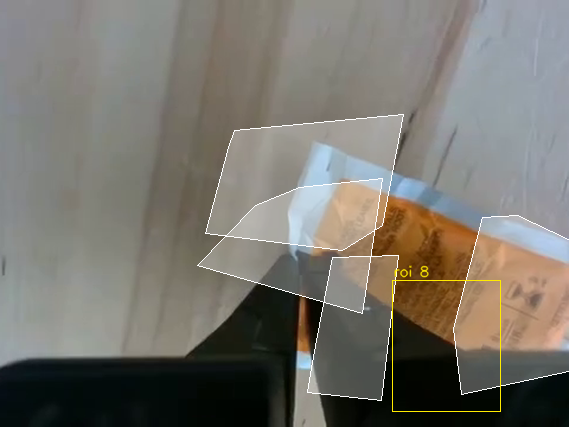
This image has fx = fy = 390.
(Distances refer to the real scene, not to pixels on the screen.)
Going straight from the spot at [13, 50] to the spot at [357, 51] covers 0.080 m.
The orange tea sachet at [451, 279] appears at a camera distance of 0.100 m.
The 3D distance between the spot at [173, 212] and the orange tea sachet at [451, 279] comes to 0.073 m.
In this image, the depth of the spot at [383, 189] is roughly 0.096 m.
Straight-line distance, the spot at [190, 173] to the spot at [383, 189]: 0.048 m.
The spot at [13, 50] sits 0.085 m from the camera.
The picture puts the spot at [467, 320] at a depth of 0.101 m.
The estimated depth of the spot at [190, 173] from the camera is 0.096 m.
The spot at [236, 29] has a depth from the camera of 0.088 m.
